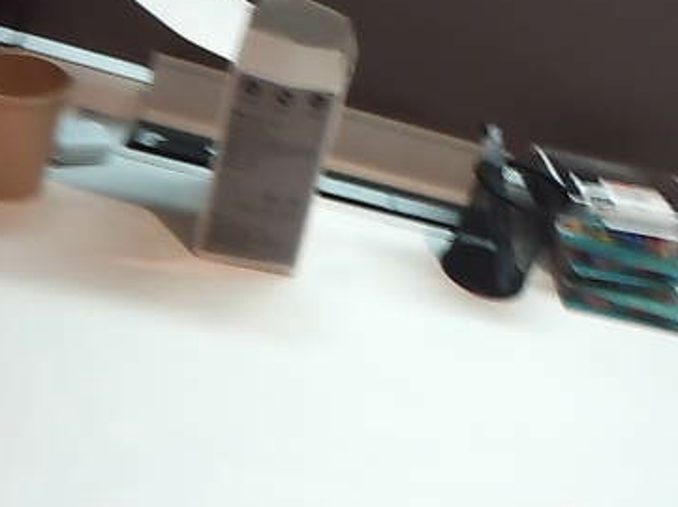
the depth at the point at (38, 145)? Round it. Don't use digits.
sixty-five centimetres
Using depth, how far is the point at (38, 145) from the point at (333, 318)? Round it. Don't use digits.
twenty-five centimetres
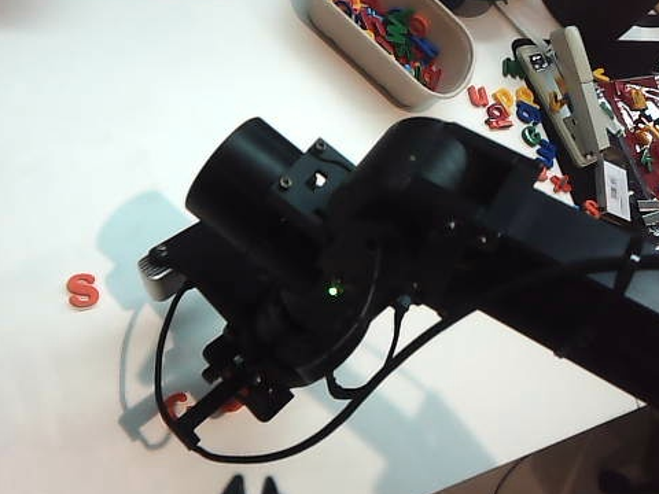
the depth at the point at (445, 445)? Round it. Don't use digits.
fifty-three centimetres
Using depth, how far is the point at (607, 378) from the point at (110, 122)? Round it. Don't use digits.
forty centimetres
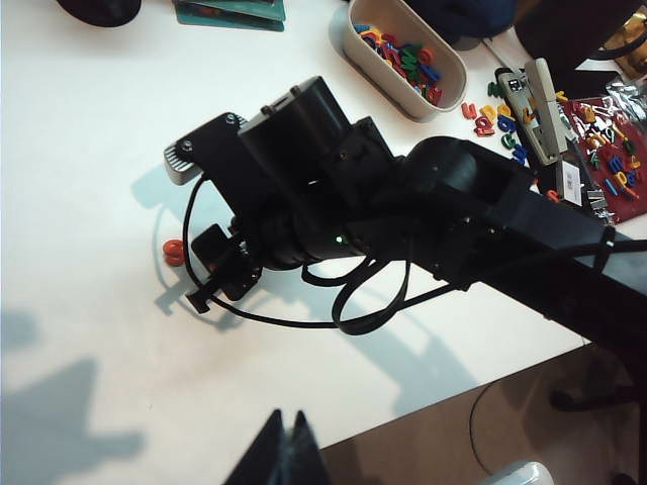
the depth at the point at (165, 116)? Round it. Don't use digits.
forty-seven centimetres
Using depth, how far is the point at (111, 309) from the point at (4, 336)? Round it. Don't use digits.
eight centimetres
